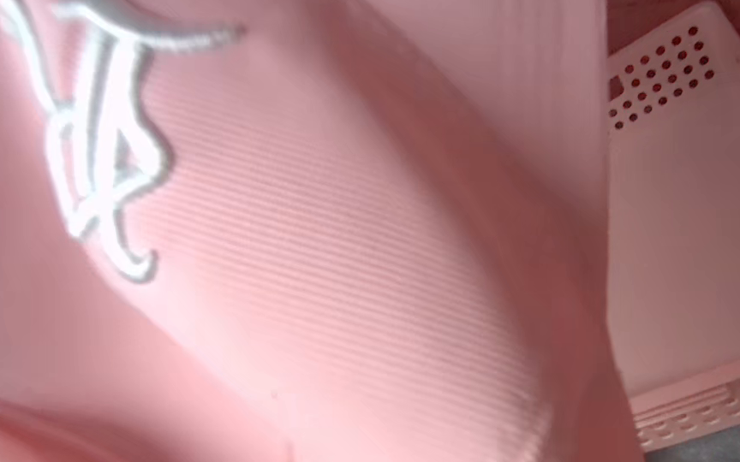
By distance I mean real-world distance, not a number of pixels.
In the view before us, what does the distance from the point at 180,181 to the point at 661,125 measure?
0.556 metres

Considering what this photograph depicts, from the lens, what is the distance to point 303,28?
0.279ft

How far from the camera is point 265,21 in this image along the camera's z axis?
0.279 feet

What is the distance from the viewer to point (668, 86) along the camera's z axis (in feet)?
1.718

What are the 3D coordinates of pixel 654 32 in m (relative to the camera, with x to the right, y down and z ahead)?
(0.258, -0.165, 0.505)

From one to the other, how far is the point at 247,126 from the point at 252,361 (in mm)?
30

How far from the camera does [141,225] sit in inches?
3.42

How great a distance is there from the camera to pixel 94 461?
141mm

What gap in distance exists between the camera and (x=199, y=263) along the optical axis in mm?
83

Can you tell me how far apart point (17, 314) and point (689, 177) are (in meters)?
0.497

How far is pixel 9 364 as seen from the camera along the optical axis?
0.445 ft

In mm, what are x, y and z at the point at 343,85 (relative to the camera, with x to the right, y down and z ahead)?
(-3, -18, 81)

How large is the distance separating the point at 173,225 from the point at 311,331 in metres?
0.023

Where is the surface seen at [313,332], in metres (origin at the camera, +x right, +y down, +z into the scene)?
(-0.007, 0.013, 0.078)

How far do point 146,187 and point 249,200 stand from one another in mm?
16

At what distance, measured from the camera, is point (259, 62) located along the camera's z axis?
8.2 cm

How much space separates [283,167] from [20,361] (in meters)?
0.092

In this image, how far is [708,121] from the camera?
1.632ft
